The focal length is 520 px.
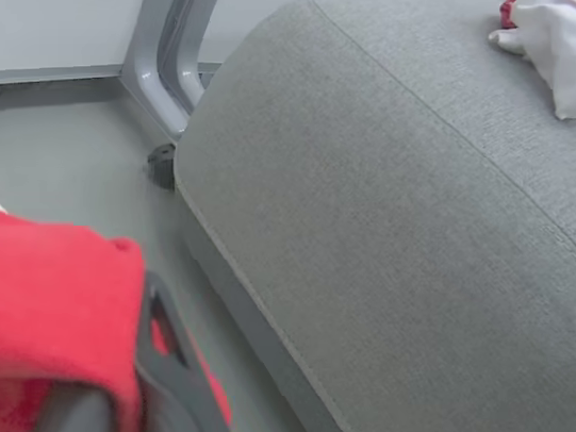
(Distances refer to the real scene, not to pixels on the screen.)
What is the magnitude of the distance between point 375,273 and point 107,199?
0.393m

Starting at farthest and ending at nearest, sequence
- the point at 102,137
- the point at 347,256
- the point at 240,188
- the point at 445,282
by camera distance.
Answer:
1. the point at 102,137
2. the point at 240,188
3. the point at 347,256
4. the point at 445,282

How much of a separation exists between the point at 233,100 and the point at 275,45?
0.058 meters

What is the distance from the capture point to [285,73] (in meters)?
0.455

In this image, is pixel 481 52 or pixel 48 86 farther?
pixel 48 86

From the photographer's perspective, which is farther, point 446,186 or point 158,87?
point 158,87

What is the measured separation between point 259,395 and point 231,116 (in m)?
0.301

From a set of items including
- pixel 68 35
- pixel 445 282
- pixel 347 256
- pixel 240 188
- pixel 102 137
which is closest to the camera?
pixel 445 282

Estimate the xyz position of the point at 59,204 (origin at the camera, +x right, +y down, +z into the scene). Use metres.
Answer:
(-0.282, -0.017, 0.614)

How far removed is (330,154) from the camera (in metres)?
0.426

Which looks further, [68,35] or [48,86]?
[48,86]

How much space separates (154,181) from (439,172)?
0.440m

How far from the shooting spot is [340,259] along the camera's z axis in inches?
16.76

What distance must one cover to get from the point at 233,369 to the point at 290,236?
0.209 meters

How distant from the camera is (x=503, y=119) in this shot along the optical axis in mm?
401

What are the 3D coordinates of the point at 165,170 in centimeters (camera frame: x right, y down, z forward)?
(-16.7, -6.5, 72.0)

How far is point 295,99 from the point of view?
1.461ft

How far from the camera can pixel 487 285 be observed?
0.364m

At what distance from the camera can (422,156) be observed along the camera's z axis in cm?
39.4

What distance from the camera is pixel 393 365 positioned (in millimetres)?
406

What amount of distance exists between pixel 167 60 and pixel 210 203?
358 millimetres

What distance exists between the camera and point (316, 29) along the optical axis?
457 millimetres

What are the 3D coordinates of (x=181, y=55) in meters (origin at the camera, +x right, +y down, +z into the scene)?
(-0.157, -0.242, 0.787)
